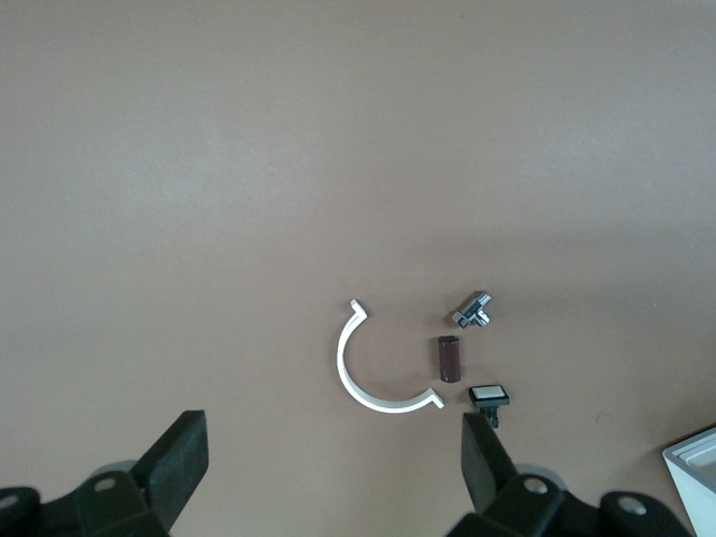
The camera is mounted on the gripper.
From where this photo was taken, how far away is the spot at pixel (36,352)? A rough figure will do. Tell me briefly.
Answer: It's about 25 inches away.
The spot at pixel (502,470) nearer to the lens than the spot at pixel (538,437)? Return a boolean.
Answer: True
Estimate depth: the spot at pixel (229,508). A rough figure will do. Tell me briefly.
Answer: Around 26 inches.
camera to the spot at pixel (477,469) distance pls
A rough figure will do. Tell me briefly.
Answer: Maybe 5 inches.
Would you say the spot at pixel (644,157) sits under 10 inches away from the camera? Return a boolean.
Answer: False
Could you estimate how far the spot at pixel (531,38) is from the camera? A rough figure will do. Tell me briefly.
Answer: It's 22 inches away.
